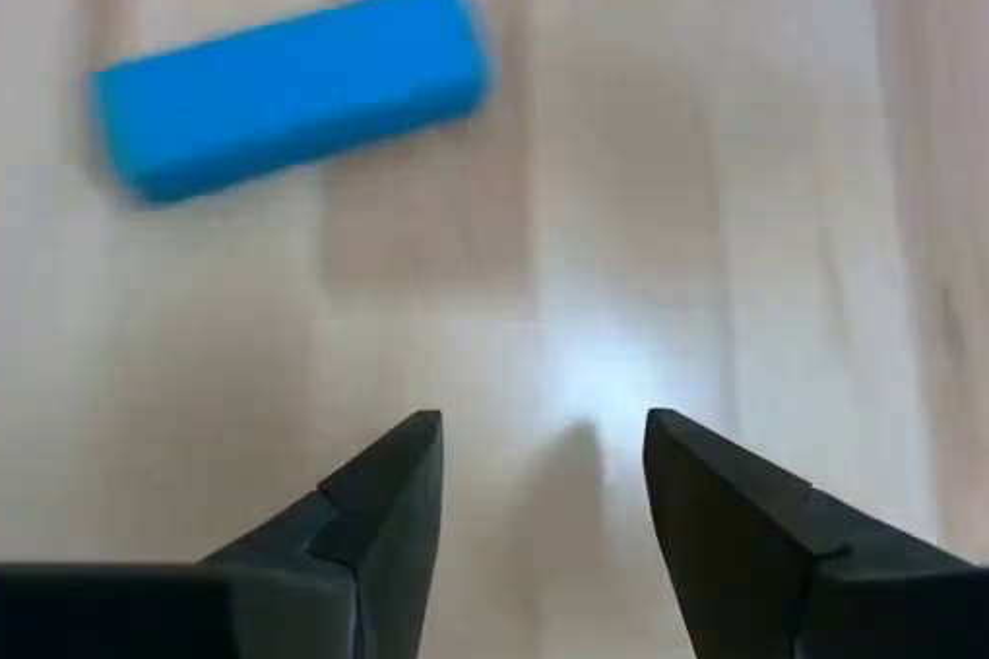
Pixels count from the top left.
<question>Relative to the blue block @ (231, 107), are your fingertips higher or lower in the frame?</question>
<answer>lower</answer>
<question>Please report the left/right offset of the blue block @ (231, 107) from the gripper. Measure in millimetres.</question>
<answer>left by 62</answer>
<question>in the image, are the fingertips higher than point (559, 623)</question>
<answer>yes</answer>
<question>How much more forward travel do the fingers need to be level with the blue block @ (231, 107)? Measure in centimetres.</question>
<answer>4.0</answer>
